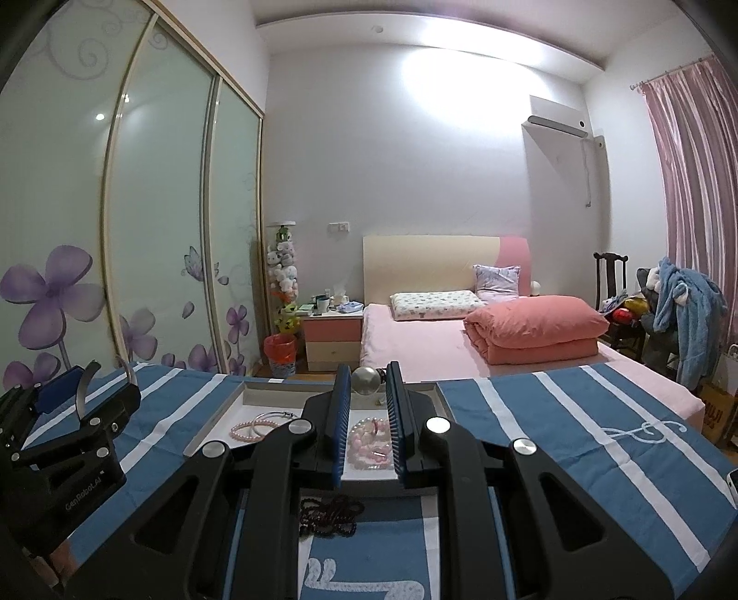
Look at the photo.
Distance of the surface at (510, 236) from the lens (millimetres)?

2305 mm

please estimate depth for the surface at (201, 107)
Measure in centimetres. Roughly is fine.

122 cm

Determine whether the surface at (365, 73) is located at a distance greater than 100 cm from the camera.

yes

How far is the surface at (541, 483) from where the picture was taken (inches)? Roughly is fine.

2 in

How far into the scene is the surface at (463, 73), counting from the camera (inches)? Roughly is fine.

80 in

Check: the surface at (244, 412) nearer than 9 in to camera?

no

